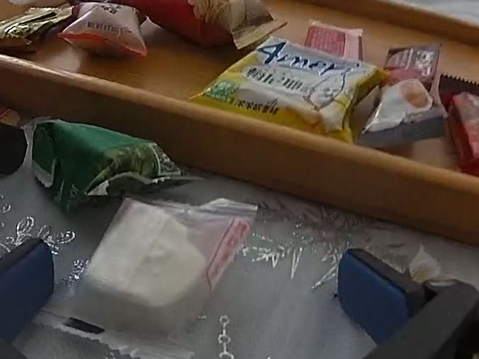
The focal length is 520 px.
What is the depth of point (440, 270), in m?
0.17
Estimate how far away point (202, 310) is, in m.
0.14
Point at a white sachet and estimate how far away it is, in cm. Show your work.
Position in the image: (155, 275)
Edge pixels: (107, 229), (211, 291)
Apparent span = sqrt((211 - 107)^2 + (291 - 229)^2) = 121 px
True span ≈ 3.5 cm
Depth = focal length * true span / apparent span = 520 * 3.5 / 121 = 15.0 cm
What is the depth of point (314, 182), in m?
0.19
